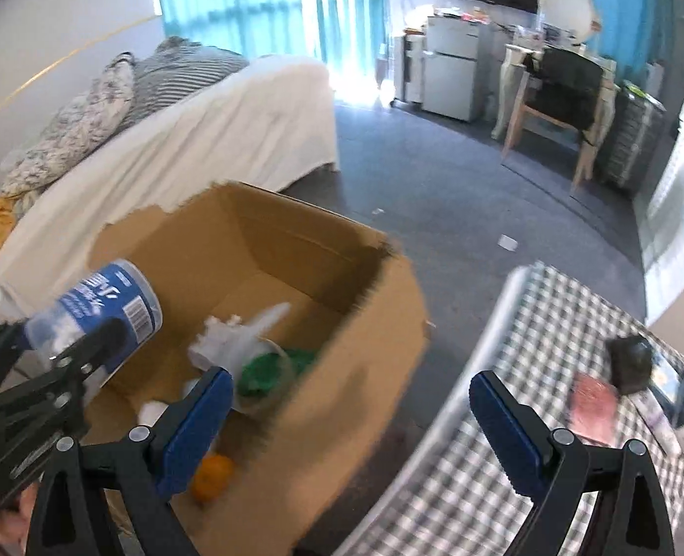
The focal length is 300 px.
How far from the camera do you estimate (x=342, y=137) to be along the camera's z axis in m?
1.84

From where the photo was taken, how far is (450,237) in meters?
1.16

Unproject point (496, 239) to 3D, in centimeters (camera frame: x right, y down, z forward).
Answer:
(63.2, -16.0, 112.7)

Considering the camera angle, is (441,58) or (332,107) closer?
(332,107)

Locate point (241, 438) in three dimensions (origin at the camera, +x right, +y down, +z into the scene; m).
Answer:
(-0.106, 0.166, 0.272)

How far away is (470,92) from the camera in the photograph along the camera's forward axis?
173.8cm

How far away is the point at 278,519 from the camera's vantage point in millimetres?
154

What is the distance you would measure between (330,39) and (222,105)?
256.9 centimetres

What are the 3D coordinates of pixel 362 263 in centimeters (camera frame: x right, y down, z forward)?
(1.9, -1.3, 27.8)

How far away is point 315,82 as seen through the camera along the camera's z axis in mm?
1078

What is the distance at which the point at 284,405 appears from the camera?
15.5cm

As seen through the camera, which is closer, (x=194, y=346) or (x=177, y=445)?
(x=177, y=445)

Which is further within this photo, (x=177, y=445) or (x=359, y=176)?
(x=359, y=176)

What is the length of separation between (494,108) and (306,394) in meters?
2.59

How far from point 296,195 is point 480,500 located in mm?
1407

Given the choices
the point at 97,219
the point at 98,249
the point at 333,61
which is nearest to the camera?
the point at 98,249

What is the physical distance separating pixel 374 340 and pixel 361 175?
141.8cm

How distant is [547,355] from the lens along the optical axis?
26.9cm

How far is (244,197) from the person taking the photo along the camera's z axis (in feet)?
1.06

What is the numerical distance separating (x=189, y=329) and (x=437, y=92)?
2.30 m

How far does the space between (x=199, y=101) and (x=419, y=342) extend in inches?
40.33

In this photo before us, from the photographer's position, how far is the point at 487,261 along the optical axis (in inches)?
41.58

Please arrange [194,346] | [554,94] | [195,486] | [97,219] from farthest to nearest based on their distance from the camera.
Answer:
[554,94], [97,219], [194,346], [195,486]
